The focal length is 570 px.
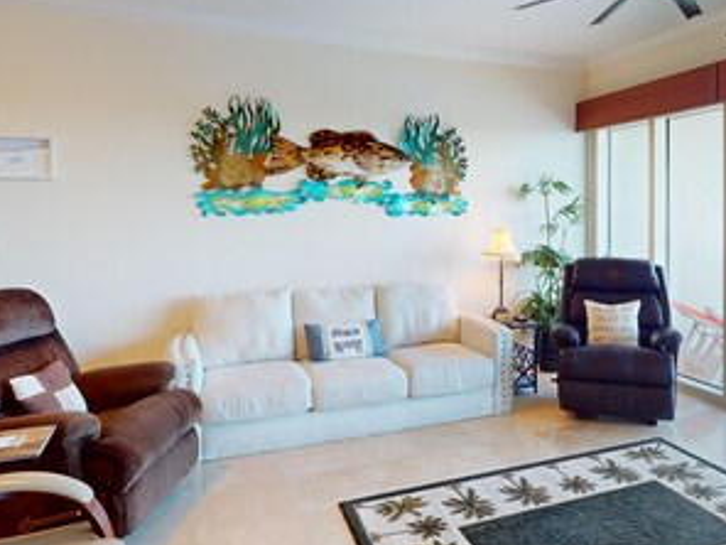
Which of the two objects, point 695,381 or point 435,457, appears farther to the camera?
point 695,381

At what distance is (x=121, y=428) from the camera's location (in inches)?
108

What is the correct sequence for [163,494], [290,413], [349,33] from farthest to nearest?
[349,33]
[290,413]
[163,494]

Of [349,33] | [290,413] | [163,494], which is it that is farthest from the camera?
[349,33]

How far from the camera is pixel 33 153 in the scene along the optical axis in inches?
154

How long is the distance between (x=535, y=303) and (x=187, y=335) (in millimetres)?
2668

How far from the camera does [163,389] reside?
332cm

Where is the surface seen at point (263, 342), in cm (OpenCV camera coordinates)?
(-61, 44, 406)

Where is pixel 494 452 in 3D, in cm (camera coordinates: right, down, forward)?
(81, 104, 336)

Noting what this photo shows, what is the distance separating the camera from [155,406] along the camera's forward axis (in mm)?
3012

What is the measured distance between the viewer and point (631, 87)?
4310 millimetres

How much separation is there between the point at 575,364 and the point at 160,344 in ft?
9.24

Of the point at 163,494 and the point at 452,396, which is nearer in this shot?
the point at 163,494

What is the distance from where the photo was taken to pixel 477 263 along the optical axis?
484 cm

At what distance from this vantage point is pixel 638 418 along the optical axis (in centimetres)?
354

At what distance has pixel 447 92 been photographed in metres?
4.57

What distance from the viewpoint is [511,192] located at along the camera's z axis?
4855 mm

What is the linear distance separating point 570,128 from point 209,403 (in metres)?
3.74

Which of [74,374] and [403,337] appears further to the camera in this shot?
[403,337]

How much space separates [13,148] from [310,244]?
1.92 meters

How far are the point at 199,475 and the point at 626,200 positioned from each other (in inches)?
156

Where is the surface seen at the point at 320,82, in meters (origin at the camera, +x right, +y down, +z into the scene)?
(-0.28, -1.46, 4.31)

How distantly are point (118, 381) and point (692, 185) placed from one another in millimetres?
4177
